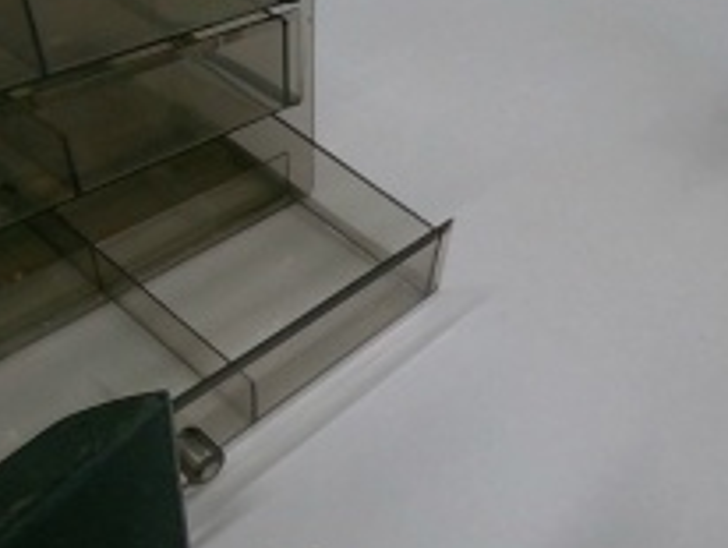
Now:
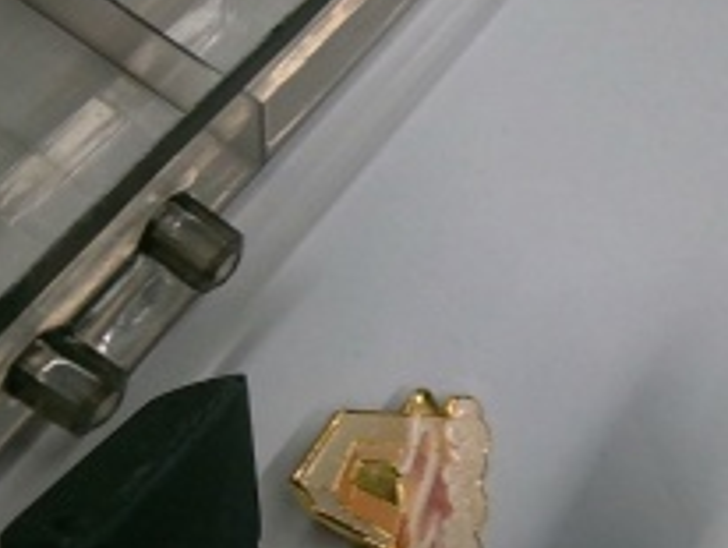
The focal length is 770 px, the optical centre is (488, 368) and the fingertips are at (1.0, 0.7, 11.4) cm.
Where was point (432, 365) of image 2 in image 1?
out of view
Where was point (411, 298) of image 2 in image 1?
[330, 511]
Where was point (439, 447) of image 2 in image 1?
out of view
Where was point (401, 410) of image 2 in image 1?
out of view
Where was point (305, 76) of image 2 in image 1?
[287, 369]
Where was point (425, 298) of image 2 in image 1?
[340, 511]
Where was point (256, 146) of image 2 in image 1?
[248, 408]
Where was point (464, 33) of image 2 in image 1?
[405, 355]
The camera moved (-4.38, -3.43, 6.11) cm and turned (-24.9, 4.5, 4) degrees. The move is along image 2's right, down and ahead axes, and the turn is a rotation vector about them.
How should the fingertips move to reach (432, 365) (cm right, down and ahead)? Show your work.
In image 1: out of view, so can't triangulate
Estimated depth ≈ 13.0 cm
Right of the camera = (x − centre x) × depth ÷ focal length = (432 − 488) × 13.0 ÷ 770 = -0.9 cm
Down from the camera = (y − centre y) × depth ÷ focal length = (365 − 368) × 13.0 ÷ 770 = -0.1 cm
Offset = (right, down, depth) − fingertips = (-0.9, -0.1, 13.0) − (1.0, 0.7, 11.4) = (-1.9, -0.8, 1.6) cm
Between the fingers? no
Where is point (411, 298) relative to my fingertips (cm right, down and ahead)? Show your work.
In image 1: (330, 511)
Lens distortion: small
With the camera's turn undone = (330, 511) rotated by (24.9, -4.5, -4) degrees = (261, 184)
Shift in x = 261 − 411 = -150 px
Pixels from centre = 261 − 488 = -227 px
Depth = (focal length × move right − pixels from centre × move ahead) ÷ shift = (770 × (-4.38) − (-227) × 6.11) ÷ (-150) = (-3372.6 − (-1386.97)) ÷ (-150) = -1985.63 ÷ (-150) = 13.2 cm
Right of the camera = (x − centre x) × depth ÷ focal length = (411 − 488) × 13.2 ÷ 770 = -1.3 cm
Down from the camera = (y − centre y) × depth ÷ focal length = (298 − 368) × 13.2 ÷ 770 = -1.2 cm
Offset = (right, down, depth) − fingertips = (-1.3, -1.2, 13.2) − (1.0, 0.7, 11.4) = (-2.3, -1.9, 1.8) cm
Between the fingers? no
